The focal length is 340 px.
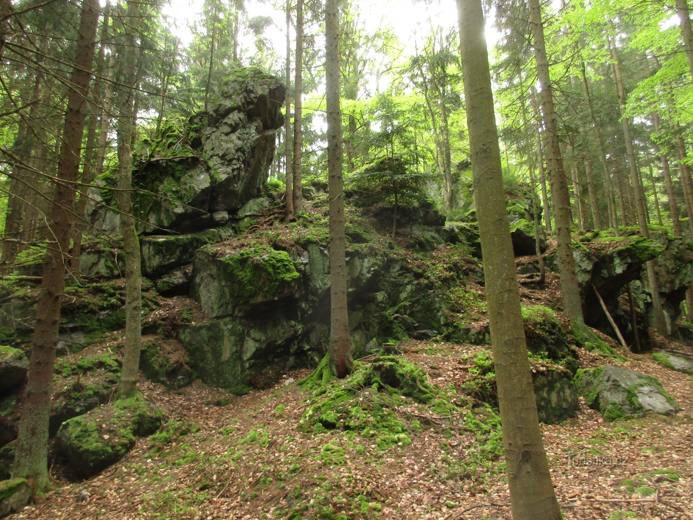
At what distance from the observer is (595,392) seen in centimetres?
731

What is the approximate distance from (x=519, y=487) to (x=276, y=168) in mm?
21213

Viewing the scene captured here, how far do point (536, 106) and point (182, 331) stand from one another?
16.1m

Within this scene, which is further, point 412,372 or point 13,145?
point 13,145

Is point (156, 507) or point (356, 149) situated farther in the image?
point (356, 149)

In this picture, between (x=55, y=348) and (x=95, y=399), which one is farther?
(x=95, y=399)

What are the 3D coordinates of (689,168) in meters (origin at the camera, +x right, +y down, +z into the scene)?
(17.95, -4.80, 17.61)

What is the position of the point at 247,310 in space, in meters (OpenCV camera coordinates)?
(-2.70, 1.37, 9.21)

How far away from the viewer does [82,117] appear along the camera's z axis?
5891mm

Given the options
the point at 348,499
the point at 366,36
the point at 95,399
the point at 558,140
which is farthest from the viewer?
the point at 366,36

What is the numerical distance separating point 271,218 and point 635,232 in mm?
15071

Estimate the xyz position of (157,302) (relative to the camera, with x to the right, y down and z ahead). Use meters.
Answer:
(-5.32, 1.19, 9.48)

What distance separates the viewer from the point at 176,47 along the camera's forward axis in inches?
555

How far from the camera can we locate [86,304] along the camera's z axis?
8.70 metres

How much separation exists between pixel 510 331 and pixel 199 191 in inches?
425

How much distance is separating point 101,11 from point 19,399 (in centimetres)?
703

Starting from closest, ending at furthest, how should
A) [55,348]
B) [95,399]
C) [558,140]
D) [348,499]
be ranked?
[348,499] < [55,348] < [95,399] < [558,140]

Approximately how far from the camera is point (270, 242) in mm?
10438

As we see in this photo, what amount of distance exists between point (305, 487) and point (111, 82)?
16.1 feet

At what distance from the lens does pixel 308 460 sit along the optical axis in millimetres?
4840

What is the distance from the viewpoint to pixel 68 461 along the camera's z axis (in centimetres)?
577

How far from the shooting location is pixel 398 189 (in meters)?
12.4

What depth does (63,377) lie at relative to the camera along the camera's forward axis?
7023 millimetres
